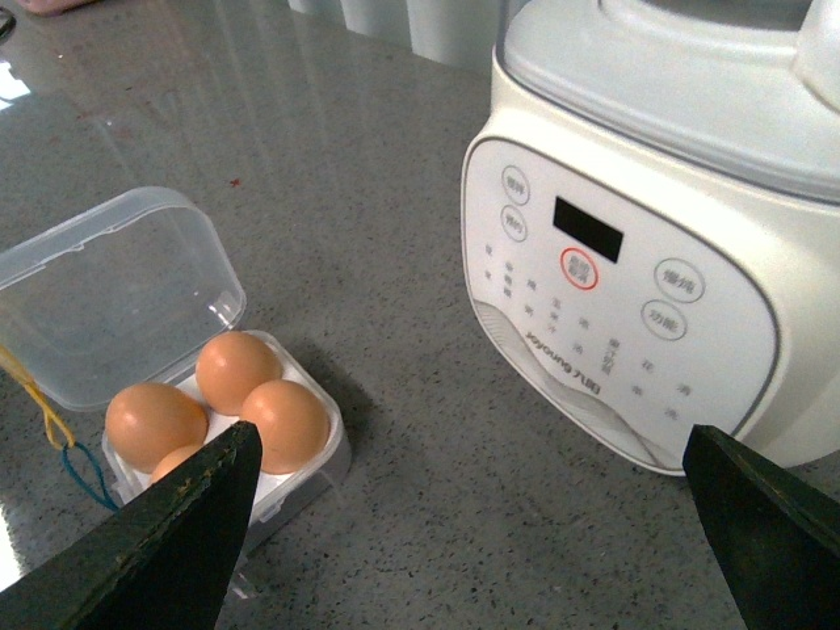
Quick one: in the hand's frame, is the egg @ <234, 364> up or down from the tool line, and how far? down by 80 millimeters
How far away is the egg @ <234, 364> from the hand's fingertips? 190 millimeters
